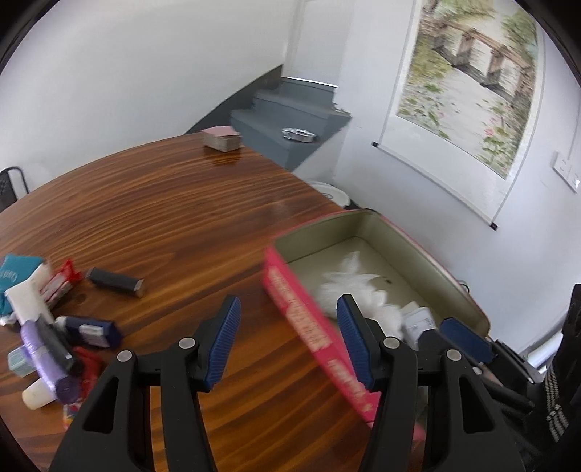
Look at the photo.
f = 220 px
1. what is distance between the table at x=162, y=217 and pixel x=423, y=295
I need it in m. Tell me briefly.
Between the table at x=162, y=217 and pixel x=423, y=295, the distance is 0.408 m.
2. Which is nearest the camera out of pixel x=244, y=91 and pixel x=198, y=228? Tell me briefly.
Between pixel x=244, y=91 and pixel x=198, y=228, the one that comes first in depth is pixel x=198, y=228.
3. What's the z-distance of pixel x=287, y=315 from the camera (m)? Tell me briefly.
Pixel x=287, y=315 sits 0.220 m from the camera.
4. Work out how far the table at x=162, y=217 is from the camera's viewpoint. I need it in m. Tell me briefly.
The camera sees the table at x=162, y=217 at a depth of 0.315 m.
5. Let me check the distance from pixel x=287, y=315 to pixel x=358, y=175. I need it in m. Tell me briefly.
The distance separating pixel x=287, y=315 and pixel x=358, y=175 is roughly 1.300 m.
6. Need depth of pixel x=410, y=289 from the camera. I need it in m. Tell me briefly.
Pixel x=410, y=289 appears at a camera distance of 0.276 m.
